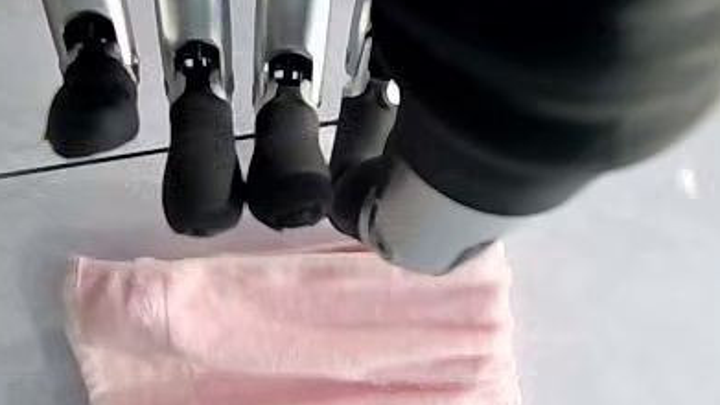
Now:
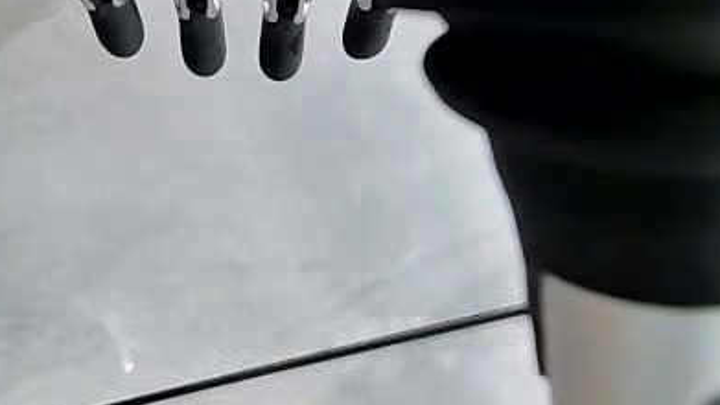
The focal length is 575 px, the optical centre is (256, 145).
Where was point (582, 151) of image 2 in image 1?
on the gripper
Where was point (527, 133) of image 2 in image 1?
on the gripper
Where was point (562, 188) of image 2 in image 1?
on the gripper
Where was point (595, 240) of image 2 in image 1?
on the gripper
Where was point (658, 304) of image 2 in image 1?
on the gripper
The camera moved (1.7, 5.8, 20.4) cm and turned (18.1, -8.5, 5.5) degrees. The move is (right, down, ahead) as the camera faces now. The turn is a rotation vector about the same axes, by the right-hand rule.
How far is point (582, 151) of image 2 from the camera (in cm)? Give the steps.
In image 1: it moves with the camera, so can't triangulate
Depth by eye ≈ 6.1 cm
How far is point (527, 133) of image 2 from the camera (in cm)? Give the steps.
In image 1: it moves with the camera, so can't triangulate
Depth by eye ≈ 6.3 cm
